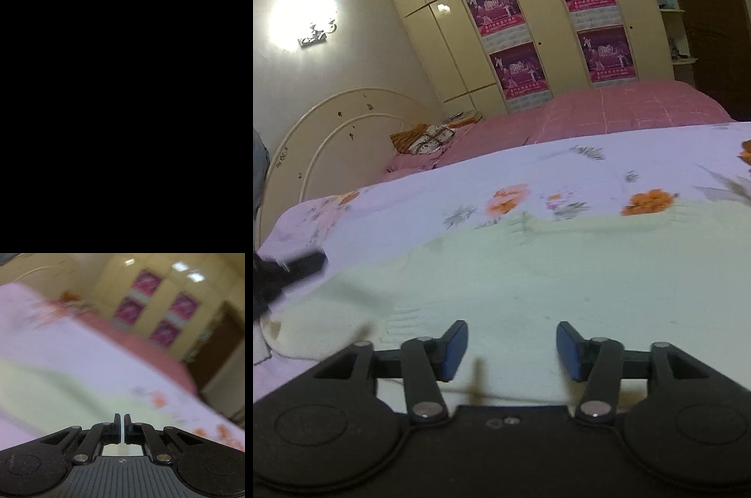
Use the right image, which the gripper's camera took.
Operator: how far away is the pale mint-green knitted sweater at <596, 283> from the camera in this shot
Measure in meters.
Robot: ~0.197 m.
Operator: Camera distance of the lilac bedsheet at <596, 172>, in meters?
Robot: ~0.318 m.
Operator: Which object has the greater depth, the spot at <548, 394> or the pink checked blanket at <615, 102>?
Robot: The pink checked blanket at <615, 102>.
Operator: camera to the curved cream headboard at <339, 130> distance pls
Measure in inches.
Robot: ~52.6 in.
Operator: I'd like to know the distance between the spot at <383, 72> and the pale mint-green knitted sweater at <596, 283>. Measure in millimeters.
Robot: ~2218 mm.
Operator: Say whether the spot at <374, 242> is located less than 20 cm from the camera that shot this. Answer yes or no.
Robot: No.
